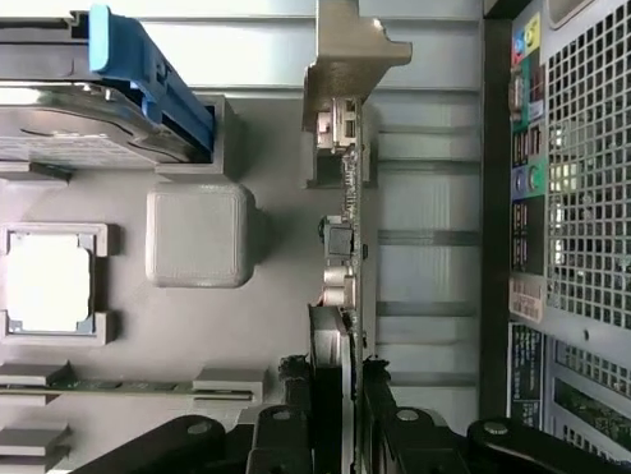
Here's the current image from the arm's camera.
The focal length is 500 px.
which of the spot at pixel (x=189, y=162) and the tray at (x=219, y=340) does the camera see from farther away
The tray at (x=219, y=340).
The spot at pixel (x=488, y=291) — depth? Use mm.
About 268 mm.
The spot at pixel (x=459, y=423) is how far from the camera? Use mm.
About 281 mm.
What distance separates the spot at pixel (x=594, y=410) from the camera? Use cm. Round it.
About 19 cm.
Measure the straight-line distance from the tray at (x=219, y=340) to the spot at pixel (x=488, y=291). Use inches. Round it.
About 6 in.
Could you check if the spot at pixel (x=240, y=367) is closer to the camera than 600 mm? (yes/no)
Yes.
